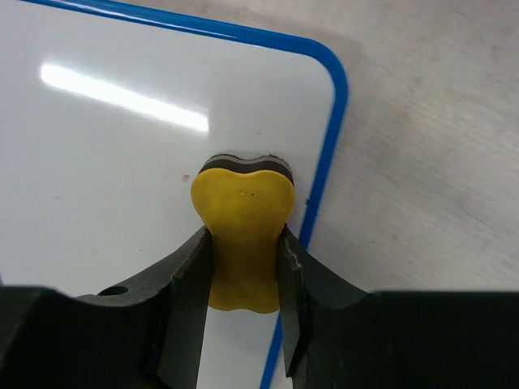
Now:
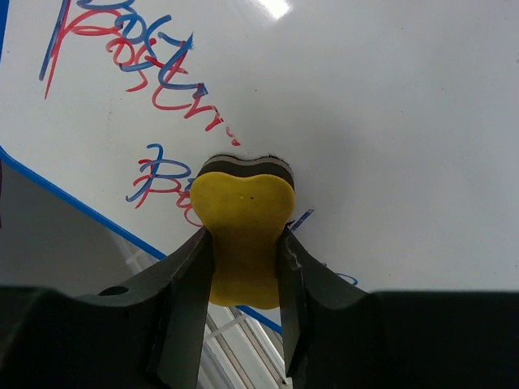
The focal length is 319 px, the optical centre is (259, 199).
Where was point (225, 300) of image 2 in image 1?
moved
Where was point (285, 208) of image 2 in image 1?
moved
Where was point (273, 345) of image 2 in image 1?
out of view
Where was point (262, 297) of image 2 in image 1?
moved
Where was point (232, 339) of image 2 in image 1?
out of view
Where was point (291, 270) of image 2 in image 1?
on the gripper
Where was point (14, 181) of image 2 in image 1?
out of view
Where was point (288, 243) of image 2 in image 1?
on the gripper
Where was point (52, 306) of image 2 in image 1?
on the gripper
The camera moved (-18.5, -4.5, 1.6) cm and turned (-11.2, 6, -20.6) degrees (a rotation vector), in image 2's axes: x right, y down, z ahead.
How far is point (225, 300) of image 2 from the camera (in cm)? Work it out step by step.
In image 1: it moved, so can't triangulate
Estimated depth ≈ 14.8 cm
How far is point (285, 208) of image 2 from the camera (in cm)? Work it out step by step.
In image 1: it moved, so can't triangulate
Estimated depth ≈ 12.0 cm
